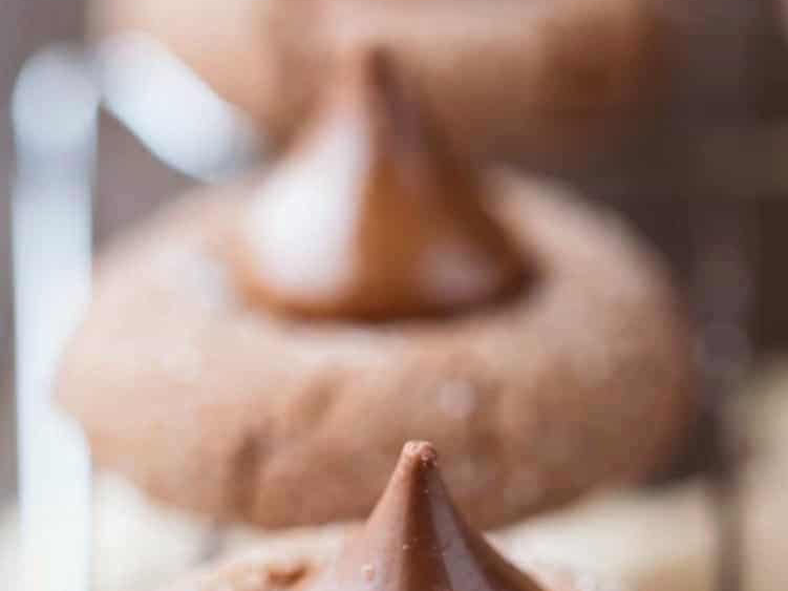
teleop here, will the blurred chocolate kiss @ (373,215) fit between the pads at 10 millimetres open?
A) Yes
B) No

B)

